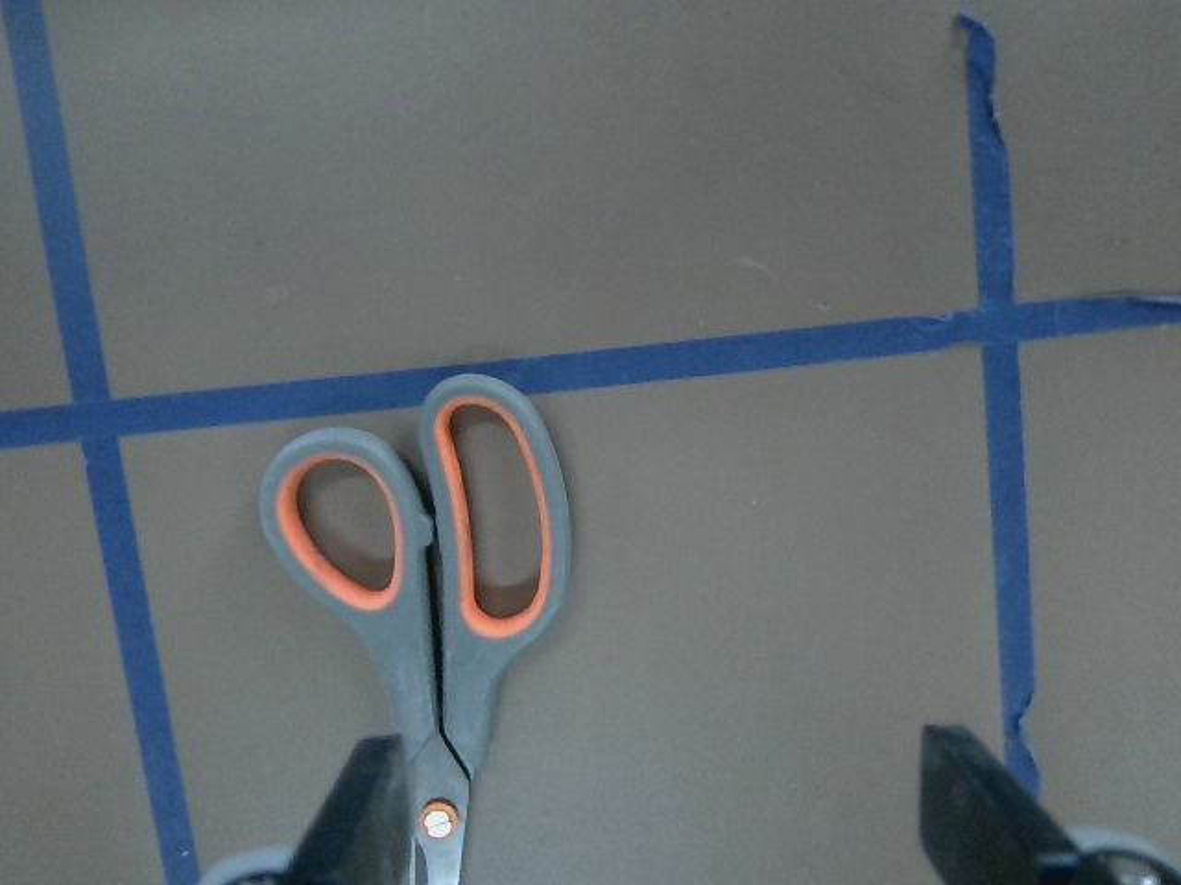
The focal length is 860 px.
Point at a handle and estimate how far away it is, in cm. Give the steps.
Position in the image: (482, 644)
Opposite edges: (441, 576), (570, 565)
Apparent size = √((570 - 441)² + (576 - 565)²) = 129 px
Actual size ≈ 3.4 cm
Distance = focal length · actual size / apparent size = 860 · 3.4 / 129 = 22.7 cm
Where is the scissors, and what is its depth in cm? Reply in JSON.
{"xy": [440, 653], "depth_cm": 22.8}
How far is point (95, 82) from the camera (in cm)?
21.4
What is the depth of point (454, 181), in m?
0.22
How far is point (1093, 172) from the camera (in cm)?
22.1
